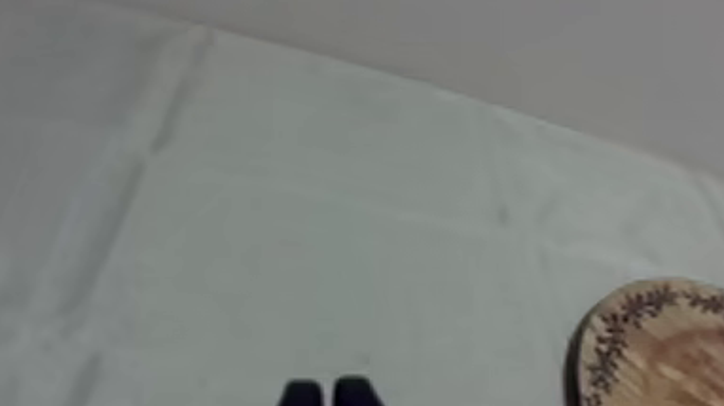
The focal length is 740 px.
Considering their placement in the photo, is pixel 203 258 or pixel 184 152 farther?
pixel 184 152

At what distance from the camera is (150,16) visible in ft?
2.122

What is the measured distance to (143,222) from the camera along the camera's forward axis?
425 mm

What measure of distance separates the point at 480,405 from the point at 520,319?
8.7 cm

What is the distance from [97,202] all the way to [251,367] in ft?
0.482

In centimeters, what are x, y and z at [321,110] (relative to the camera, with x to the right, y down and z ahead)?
(-3.3, -7.5, 59.9)

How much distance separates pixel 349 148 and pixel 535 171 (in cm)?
17.4

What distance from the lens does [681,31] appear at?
0.674m

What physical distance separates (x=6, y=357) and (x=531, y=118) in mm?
544

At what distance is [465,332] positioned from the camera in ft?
1.441

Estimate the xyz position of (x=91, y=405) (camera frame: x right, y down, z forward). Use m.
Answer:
(-0.125, 0.093, 0.314)

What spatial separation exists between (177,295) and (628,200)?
0.434 m

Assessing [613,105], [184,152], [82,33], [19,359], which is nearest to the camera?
[19,359]

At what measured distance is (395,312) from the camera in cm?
43.4

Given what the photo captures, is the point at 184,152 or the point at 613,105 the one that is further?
the point at 613,105

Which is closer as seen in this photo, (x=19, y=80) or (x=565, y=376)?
(x=565, y=376)

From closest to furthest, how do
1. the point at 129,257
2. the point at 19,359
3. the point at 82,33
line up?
the point at 19,359 → the point at 129,257 → the point at 82,33

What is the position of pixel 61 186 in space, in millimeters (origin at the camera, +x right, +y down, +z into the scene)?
(-185, -12, 427)

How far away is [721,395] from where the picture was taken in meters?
0.465

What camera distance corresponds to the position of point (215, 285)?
0.404 m

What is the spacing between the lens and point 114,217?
0.421 m

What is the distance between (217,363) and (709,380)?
1.139 ft

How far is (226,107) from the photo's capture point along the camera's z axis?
55.8cm
